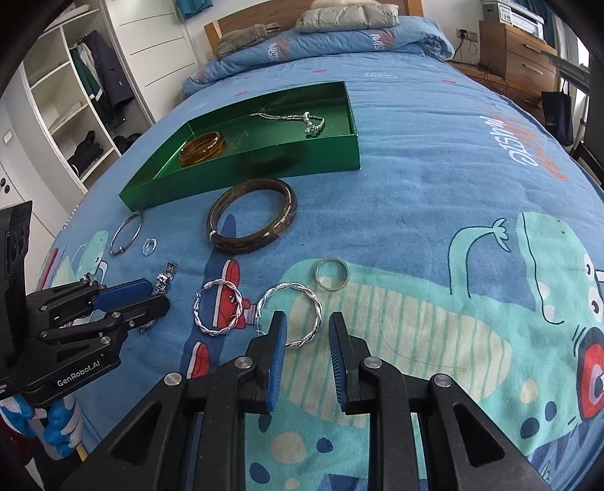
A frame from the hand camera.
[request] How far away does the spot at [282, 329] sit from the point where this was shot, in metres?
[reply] That's 0.103 metres.
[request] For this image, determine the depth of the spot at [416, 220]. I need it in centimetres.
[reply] The camera is 14.8 centimetres from the spot at [416, 220].
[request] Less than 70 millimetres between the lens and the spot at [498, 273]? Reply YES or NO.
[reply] NO.
